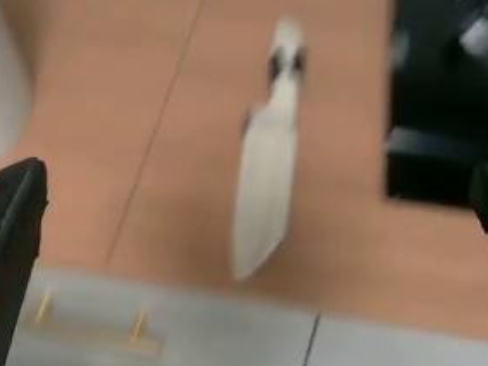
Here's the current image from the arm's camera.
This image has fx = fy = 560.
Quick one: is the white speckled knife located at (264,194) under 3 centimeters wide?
No.
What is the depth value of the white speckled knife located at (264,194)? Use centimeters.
Around 41 centimeters.
